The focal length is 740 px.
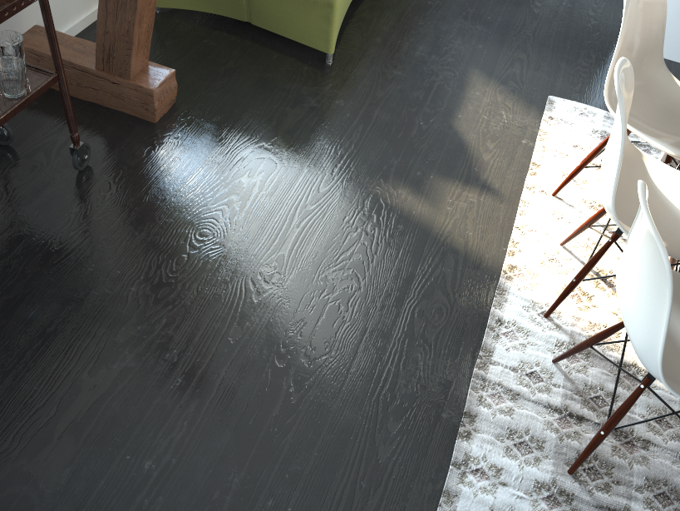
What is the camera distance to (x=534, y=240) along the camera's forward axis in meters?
2.72

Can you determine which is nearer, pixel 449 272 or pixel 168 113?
pixel 449 272

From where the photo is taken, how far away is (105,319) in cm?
218

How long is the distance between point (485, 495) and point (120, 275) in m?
1.27

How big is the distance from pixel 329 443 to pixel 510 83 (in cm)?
217

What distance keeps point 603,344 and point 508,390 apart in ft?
1.37

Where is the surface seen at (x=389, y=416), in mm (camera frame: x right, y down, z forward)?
(140, 456, 2083)

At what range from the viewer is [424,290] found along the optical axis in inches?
96.6

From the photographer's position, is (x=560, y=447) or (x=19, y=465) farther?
(x=560, y=447)

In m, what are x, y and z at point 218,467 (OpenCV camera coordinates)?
(-0.32, 0.55, 1.90)

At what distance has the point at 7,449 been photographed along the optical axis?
1849 mm

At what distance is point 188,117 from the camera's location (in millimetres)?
2948

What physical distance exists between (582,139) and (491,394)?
5.01 ft

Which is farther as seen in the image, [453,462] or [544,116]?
[544,116]

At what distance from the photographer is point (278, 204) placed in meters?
2.66

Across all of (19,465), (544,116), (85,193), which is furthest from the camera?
(544,116)

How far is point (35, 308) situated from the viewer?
2175 mm

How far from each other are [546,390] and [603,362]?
25 cm

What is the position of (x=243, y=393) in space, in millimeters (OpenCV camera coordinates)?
(-273, 387, 2067)

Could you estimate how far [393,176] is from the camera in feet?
9.42

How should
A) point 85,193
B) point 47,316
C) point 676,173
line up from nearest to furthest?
1. point 47,316
2. point 676,173
3. point 85,193

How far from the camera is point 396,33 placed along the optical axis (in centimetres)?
369

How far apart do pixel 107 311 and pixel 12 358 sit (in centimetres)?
29
